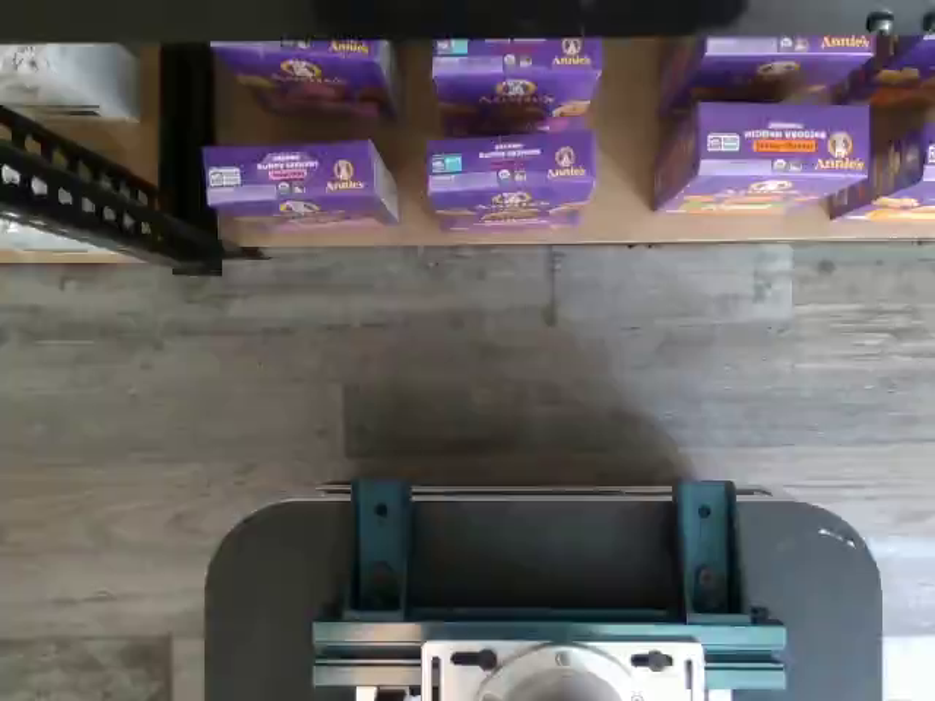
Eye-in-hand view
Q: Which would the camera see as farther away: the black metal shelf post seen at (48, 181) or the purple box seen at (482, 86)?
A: The farther one is the purple box.
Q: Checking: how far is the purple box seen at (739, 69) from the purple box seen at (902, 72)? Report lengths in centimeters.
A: Around 15.2 cm.
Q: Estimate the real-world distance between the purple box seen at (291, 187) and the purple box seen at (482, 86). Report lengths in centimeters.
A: About 18.8 cm.
